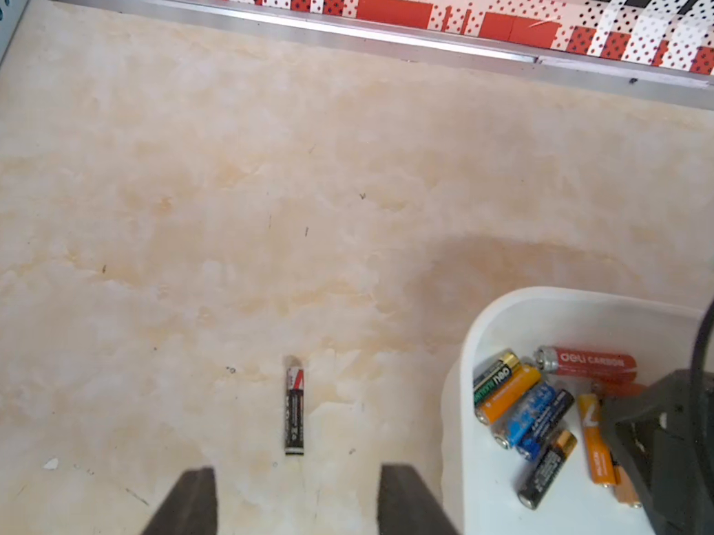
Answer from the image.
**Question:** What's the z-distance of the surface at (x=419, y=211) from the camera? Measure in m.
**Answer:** Somewhere near 0.33m.

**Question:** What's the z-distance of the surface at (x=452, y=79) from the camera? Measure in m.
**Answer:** Somewhere near 0.39m.

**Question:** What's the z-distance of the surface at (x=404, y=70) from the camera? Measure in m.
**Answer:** Somewhere near 0.38m.

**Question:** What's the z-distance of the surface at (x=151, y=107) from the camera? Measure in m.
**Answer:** Somewhere near 0.33m.

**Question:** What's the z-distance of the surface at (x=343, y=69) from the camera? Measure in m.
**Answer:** Somewhere near 0.37m.

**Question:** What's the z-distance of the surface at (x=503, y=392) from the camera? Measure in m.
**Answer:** Somewhere near 0.28m.

